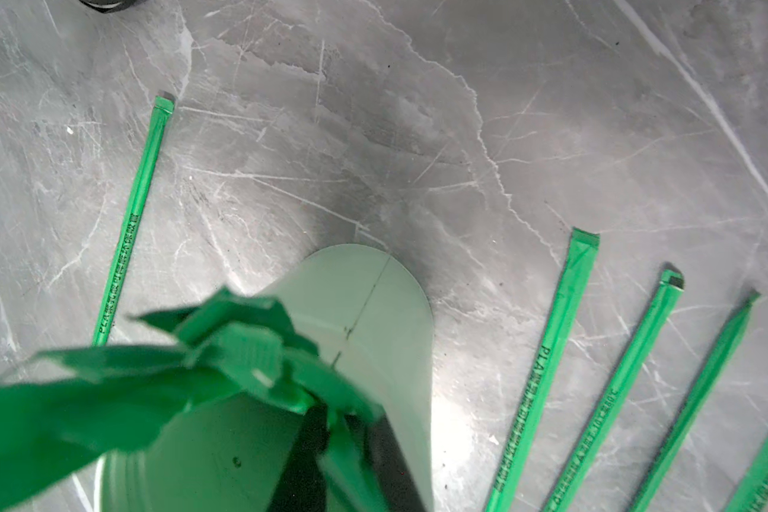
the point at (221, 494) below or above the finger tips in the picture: Below
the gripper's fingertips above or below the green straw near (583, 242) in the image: Below
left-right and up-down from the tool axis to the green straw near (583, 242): Right: 140 mm, down: 34 mm
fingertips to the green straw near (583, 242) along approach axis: 132 mm
